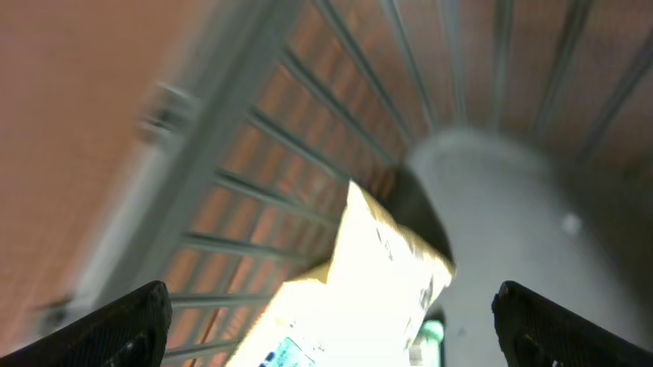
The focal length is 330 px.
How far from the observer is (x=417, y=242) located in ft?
0.96

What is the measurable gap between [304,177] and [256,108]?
6.9cm

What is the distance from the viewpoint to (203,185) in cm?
17.6

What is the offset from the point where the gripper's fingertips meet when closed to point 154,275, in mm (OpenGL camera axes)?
(-89, -14, -75)

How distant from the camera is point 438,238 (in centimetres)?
32.5

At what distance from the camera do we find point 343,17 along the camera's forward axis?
20.2 centimetres

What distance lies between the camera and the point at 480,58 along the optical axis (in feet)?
0.77

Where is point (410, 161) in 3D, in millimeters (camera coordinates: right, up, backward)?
(87, 24, -355)

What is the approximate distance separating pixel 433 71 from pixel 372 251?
0.15 metres

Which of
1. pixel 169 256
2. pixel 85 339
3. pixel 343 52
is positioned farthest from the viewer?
pixel 343 52

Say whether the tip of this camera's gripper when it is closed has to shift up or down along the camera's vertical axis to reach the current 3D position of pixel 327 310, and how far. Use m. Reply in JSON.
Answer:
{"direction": "down", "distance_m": 0.066}

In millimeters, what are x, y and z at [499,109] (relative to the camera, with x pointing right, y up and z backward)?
(144, 63, -277)

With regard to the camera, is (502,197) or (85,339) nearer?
(85,339)

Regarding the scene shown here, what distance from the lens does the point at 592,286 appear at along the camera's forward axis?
0.865 feet

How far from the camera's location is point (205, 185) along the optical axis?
17.7 centimetres

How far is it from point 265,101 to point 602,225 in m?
0.29

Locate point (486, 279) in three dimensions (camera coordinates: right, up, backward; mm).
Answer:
(142, -86, -298)

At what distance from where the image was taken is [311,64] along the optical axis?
202 millimetres

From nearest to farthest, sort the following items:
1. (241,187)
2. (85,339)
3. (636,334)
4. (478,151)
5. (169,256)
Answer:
(85,339) < (169,256) < (241,187) < (636,334) < (478,151)

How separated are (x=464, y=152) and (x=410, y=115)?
0.234 ft

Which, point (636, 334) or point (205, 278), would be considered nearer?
point (205, 278)

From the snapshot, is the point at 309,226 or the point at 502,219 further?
the point at 502,219

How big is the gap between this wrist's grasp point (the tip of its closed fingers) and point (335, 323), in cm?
18.5

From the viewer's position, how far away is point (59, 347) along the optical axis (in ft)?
0.20

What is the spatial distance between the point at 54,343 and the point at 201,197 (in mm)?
117

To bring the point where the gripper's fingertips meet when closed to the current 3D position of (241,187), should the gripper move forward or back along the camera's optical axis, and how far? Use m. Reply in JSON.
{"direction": "forward", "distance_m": 0.100}

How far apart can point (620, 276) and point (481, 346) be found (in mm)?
122
